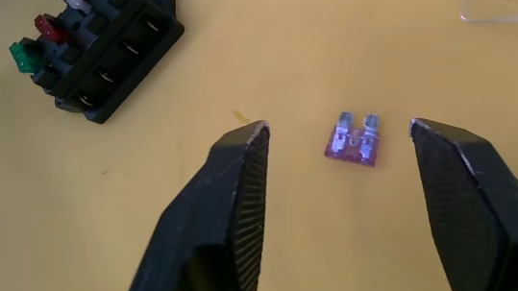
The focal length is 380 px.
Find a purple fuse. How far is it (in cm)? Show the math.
Location: (355, 141)
Endpoints: (331, 132), (378, 142)
Span in pixels = √((378 − 331)² + (142 − 132)²) = 48 px
Actual span ≈ 1.7 cm
Distance = focal length × actual span / span in pixels = 380 × 1.7 / 48 = 13.5 cm
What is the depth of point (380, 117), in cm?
13.6
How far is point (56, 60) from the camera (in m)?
0.168
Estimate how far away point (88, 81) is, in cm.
17.2
